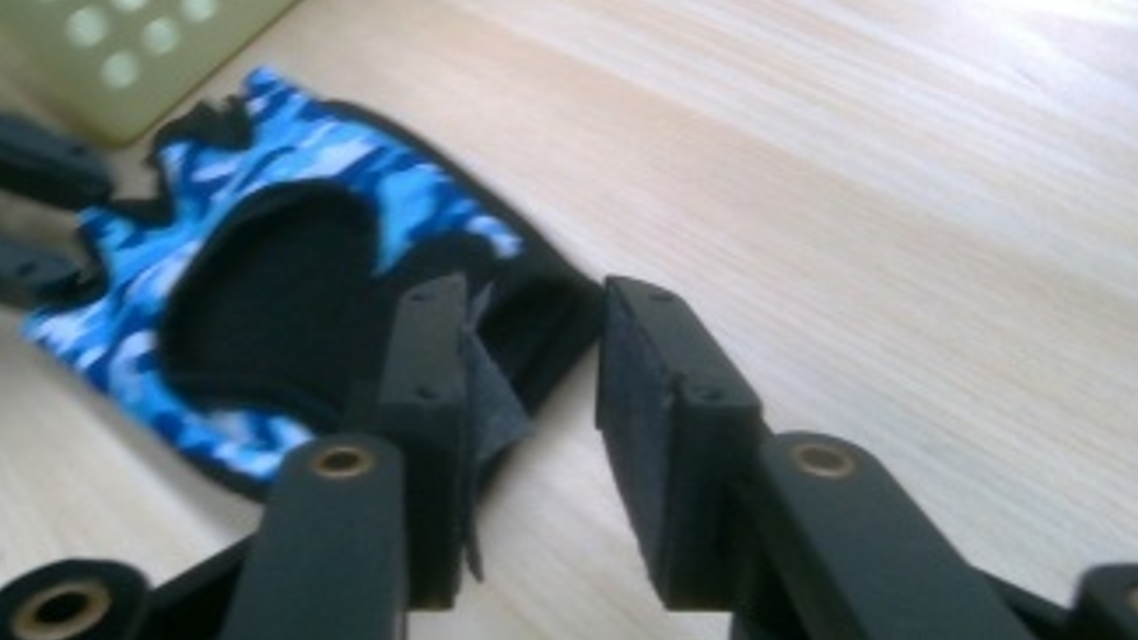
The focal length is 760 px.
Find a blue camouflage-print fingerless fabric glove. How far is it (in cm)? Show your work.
Position in the image: (313, 215)
Edge pixels: (193, 460), (434, 151)
Size in pixels = √((434 - 193)² + (460 - 151)²) = 392 px
True size ≈ 8.6 cm
Depth = focal length × true size / size in pixels = 760 × 8.6 / 392 = 16.7 cm
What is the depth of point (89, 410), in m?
0.18
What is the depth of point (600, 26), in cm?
21.3
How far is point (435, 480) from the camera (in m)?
0.07
